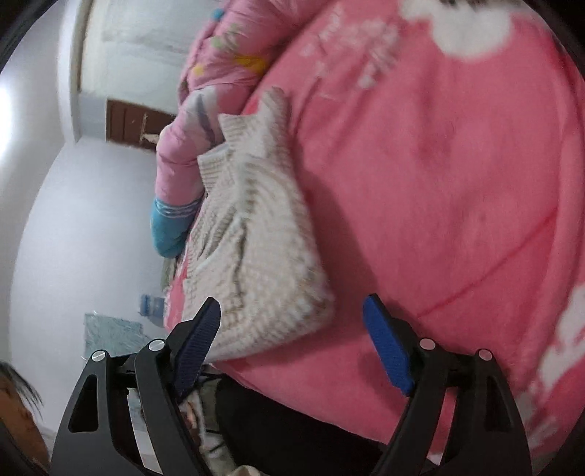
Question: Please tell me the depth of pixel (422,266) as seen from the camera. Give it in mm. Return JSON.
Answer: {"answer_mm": 111}

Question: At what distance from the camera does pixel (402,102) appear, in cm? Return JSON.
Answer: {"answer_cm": 13.3}

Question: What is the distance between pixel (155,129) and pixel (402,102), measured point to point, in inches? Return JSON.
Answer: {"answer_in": 125.7}

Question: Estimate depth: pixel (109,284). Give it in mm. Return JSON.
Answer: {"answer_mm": 1837}

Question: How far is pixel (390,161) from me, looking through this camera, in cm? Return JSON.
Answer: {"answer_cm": 13.8}

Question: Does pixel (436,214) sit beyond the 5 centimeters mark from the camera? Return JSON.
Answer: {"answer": true}

